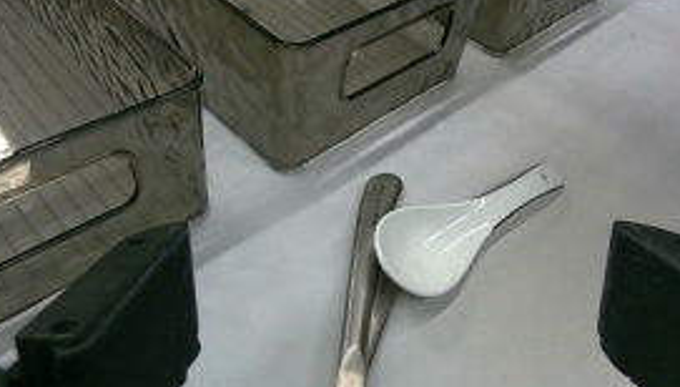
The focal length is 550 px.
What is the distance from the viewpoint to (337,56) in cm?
24.5

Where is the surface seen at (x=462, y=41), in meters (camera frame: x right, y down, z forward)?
(0.074, -0.092, 0.330)

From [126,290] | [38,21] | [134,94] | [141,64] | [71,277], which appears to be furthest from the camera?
[38,21]

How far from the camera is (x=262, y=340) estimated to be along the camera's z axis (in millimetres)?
220

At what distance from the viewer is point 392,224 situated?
0.787 feet

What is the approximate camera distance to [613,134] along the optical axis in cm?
33.4

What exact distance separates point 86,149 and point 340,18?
9.27 inches

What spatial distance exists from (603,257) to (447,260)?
0.283 ft

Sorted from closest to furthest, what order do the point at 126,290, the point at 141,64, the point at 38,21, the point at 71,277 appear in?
the point at 126,290 → the point at 71,277 → the point at 141,64 → the point at 38,21

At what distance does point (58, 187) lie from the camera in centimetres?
25.6

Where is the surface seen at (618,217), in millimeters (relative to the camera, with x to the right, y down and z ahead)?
(150, 13, 287)

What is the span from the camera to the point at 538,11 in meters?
0.370

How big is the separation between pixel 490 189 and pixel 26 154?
215 millimetres

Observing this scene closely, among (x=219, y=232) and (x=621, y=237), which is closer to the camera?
(x=621, y=237)

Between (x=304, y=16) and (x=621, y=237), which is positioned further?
(x=304, y=16)

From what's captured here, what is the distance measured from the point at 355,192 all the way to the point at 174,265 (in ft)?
0.639

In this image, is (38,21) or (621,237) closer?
(621,237)

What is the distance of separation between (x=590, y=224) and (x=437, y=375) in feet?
0.414

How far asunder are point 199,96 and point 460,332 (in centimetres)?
14.5

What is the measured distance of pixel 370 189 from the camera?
0.897 ft

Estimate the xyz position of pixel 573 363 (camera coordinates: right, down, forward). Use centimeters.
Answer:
(10.0, 7.3, 22.8)

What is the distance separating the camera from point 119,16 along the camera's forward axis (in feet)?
0.784

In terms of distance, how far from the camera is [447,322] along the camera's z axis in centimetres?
23.4
